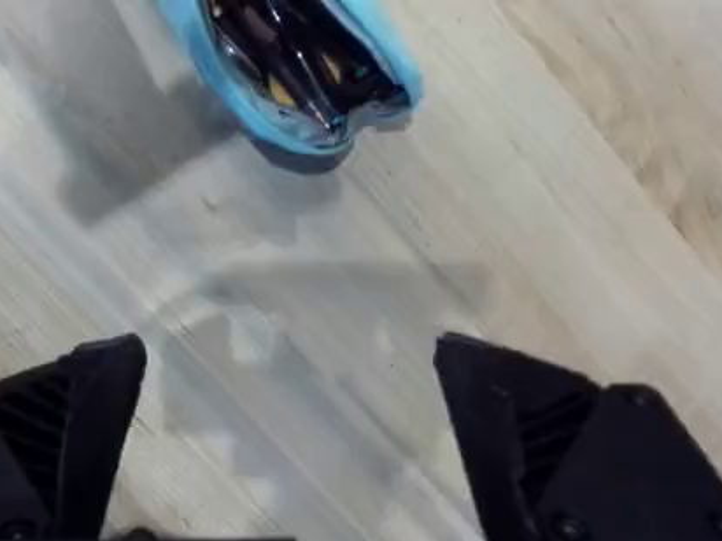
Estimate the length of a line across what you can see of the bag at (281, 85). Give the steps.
Actual size ≈ 10.9 cm
Opposite edges: (205, 85), (421, 85)
Apparent size = 421 - 205 = 216 px
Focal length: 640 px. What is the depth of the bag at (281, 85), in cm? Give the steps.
Depth = focal length × actual size / apparent size = 640 × 10.9 / 216 = 32.3 cm
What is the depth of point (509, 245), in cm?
40.5
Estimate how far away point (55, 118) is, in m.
0.384
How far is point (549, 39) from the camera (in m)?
0.392
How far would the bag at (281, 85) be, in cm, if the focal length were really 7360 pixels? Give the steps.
Depth = focal length × actual size / apparent size = 7360 × 10.9 / 216 = 371.4 cm
